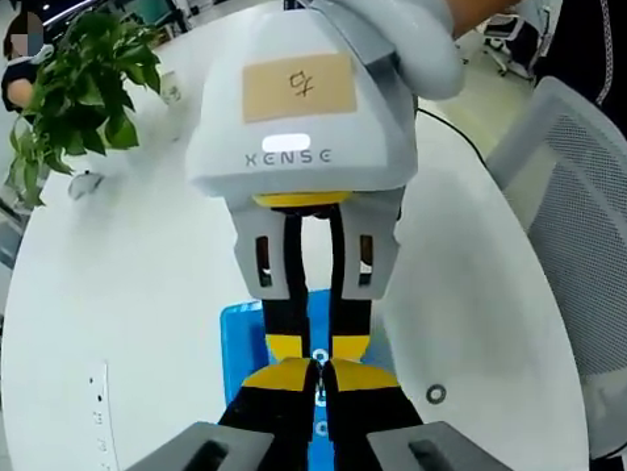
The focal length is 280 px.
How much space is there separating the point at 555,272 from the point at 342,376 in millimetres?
389

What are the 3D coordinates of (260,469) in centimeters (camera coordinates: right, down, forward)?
(-1.2, 5.0, 4.3)

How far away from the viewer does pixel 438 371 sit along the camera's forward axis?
218 mm

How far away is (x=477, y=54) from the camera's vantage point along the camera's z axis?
1673mm

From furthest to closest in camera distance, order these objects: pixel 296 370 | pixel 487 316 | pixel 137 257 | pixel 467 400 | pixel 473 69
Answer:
pixel 473 69, pixel 137 257, pixel 487 316, pixel 467 400, pixel 296 370

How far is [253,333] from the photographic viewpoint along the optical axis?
266 millimetres

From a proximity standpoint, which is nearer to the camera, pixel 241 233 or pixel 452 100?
pixel 241 233

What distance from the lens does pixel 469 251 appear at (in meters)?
0.269

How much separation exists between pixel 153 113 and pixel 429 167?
67.2 cm

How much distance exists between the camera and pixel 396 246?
133 mm

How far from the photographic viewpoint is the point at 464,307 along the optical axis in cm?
24.2

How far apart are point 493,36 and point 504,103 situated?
0.593 meters

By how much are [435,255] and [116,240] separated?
1.576ft

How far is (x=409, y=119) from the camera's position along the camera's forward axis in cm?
7.9

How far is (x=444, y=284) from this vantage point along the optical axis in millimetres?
259

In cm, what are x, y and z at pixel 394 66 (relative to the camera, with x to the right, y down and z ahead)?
(2.3, -4.7, 6.5)

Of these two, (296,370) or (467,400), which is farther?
(467,400)

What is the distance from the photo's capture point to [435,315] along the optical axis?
0.246 m

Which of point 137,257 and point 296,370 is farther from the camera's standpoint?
point 137,257

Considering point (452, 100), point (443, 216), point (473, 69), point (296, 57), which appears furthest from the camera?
point (473, 69)

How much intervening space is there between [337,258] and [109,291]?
1.267ft

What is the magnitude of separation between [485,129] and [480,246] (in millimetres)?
1446

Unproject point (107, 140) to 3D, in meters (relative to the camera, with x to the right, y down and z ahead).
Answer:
(-0.357, -0.163, 0.360)
